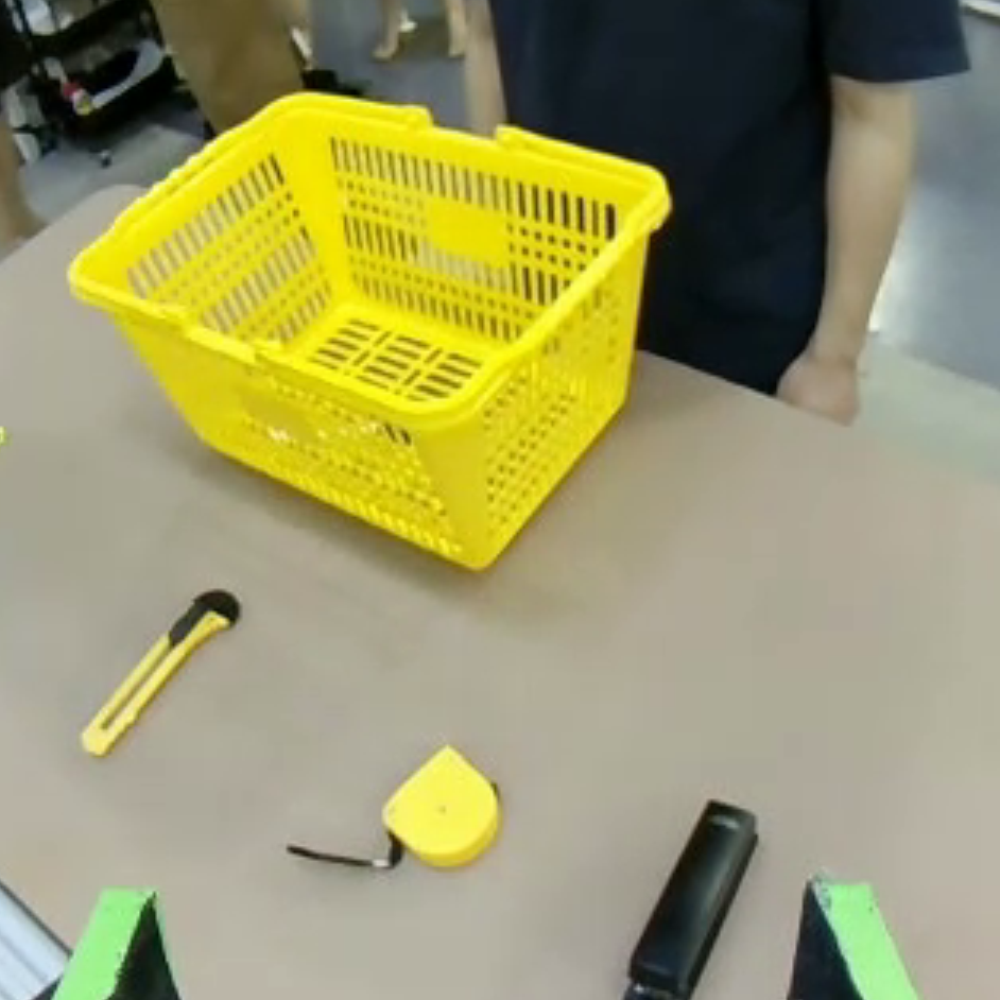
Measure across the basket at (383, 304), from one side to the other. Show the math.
Actual size: about 27.8 cm
Opposite edges: (280, 480), (444, 131)
Size in the image = sqrt((444 - 280)^2 + (480 - 131)^2) = 386 px
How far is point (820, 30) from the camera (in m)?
0.812
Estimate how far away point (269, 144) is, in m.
0.852
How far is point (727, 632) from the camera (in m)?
0.711
